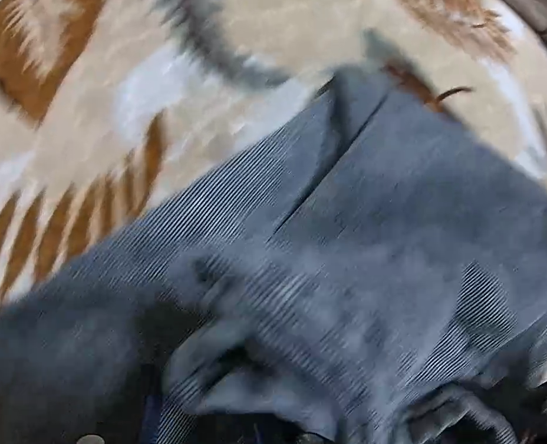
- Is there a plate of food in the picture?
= No, there isn't.
- how far away is the point at 115,106 from the blanket at 39,72
In centimetres, please. Just the number.
= 6.6
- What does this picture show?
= It shows a rumpled grey-blue cloth lying on a cream fabric with a leafy print.
- The point at 357,27 closer than the point at 284,353? Answer yes or no.
= no
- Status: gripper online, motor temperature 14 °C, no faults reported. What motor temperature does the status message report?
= The reported motor temperature is 14 °C.
- the depth at the blanket at 39,72? In centimetres, please. Just the number.
= 17.7
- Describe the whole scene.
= A crumpled piece of grey-blue fabric with fine diagonal lines fills much of the view. It lies on a cream cloth patterned with brown, grey and white leaf-like shapes. The bottom edge of the photo is dark and the image is a little blurry.
- Which one is farther, camera-wise: the point at 433,378 or the point at 115,106?
= point at 115,106
